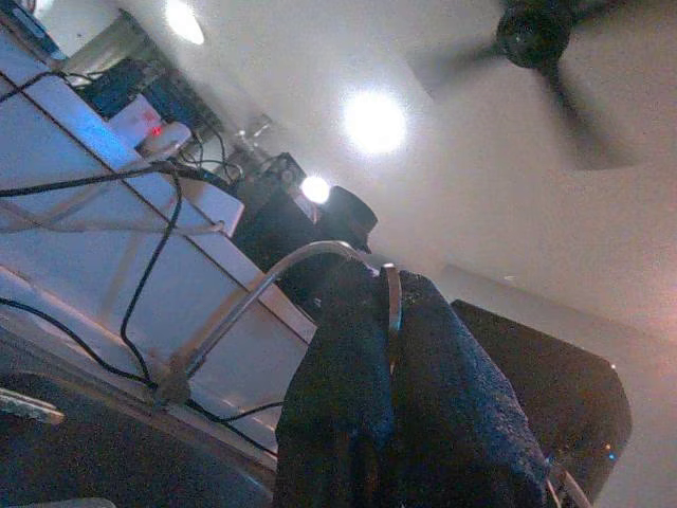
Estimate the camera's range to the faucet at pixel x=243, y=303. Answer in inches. Estimated at 23.3 inches.
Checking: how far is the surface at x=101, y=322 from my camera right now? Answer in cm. That's 53.9 centimeters.
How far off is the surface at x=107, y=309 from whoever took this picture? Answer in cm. About 53.9 centimeters from the camera.
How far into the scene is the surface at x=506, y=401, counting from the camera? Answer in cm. The camera is 6.2 centimeters from the surface at x=506, y=401.
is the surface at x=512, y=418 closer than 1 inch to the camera no
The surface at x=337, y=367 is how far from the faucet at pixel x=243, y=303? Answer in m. approx 0.544 meters
